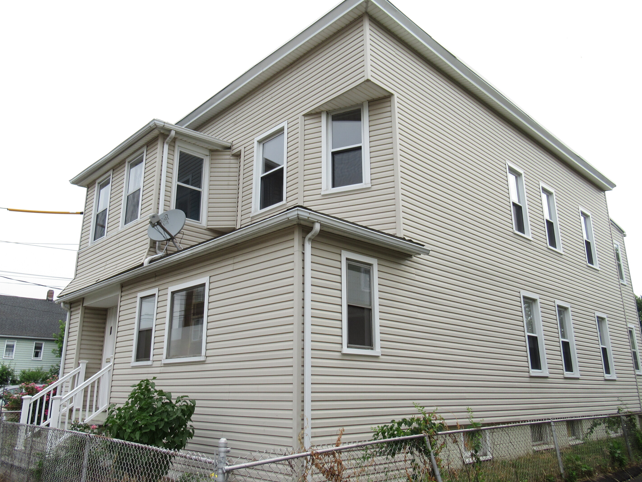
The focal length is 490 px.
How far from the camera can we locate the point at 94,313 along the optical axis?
12608 mm

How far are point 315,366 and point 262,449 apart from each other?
1.35 meters

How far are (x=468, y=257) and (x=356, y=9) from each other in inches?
214

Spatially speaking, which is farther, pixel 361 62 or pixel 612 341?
pixel 612 341

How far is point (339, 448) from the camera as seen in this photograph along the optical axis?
4351 millimetres

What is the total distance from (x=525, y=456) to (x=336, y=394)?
274 cm

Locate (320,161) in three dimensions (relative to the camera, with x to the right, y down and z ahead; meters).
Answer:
(-0.01, -1.59, 9.84)

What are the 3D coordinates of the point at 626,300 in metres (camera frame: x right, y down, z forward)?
(10.83, 2.13, 17.49)

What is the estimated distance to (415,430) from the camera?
600cm

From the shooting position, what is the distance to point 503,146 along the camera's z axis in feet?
41.9

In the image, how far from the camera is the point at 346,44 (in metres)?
9.87

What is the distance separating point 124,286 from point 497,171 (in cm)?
923

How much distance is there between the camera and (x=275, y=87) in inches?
448

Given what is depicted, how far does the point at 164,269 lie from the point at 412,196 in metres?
4.96

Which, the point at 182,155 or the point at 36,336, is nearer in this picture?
the point at 182,155

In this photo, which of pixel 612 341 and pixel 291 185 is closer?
pixel 291 185

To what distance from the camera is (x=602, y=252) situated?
53.5 ft

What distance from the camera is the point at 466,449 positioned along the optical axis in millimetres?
6000

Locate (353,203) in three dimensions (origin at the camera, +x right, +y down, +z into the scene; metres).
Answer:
(0.62, -0.71, 9.31)

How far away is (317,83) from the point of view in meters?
10.2

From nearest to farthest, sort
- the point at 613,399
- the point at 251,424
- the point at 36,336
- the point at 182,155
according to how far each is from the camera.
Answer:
the point at 251,424, the point at 182,155, the point at 613,399, the point at 36,336

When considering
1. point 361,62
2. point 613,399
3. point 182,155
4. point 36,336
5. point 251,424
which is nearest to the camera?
point 251,424

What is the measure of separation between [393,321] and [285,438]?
2.63m
